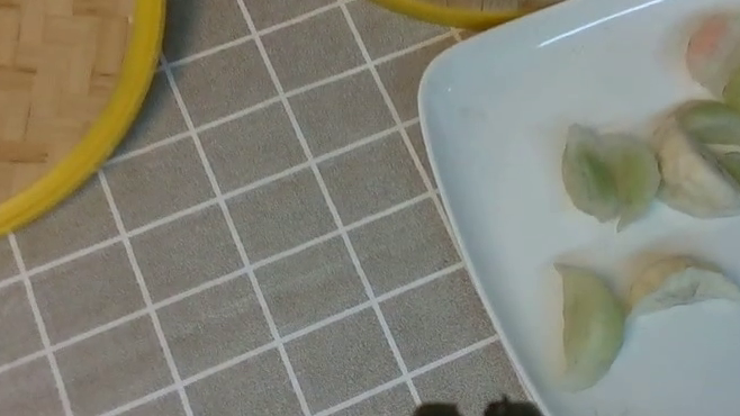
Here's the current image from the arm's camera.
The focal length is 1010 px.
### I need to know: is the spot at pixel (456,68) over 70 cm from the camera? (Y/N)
N

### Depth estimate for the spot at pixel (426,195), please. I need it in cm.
49.0

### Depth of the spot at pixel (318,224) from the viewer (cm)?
48.7

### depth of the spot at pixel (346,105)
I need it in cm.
50.9

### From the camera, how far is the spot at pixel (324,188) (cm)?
49.4

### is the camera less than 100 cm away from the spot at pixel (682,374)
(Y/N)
Y

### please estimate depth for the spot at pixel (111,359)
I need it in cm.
47.0

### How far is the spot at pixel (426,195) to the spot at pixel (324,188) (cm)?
5.0

